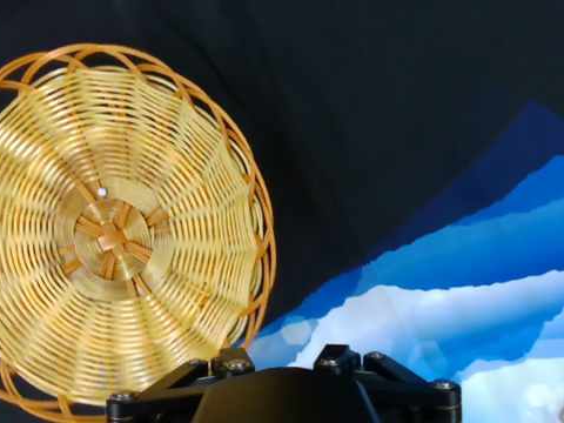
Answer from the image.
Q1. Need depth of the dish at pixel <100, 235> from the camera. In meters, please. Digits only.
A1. 0.338

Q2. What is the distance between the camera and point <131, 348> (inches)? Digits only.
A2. 13.0

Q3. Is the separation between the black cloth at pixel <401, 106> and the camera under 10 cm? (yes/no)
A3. No.

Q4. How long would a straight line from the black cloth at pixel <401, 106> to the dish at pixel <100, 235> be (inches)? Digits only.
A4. 8.0

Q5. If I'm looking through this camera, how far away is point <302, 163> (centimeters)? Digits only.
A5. 32.8

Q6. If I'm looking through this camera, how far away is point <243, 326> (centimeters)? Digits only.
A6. 29.7

